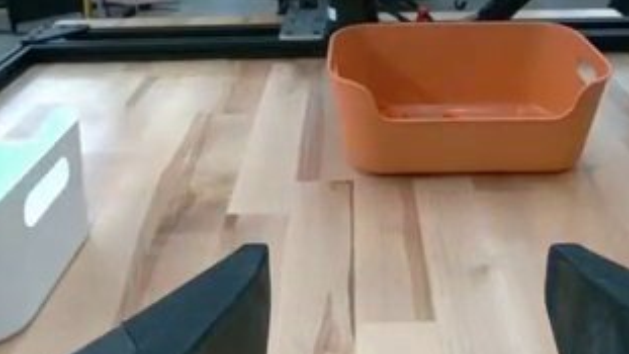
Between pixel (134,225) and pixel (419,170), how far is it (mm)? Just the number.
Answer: 204
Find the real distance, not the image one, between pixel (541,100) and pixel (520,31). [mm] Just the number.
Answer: 63
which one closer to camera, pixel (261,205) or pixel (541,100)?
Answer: pixel (261,205)
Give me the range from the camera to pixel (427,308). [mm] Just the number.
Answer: 360
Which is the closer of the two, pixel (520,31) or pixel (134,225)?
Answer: pixel (134,225)
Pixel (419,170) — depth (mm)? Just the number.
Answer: 482
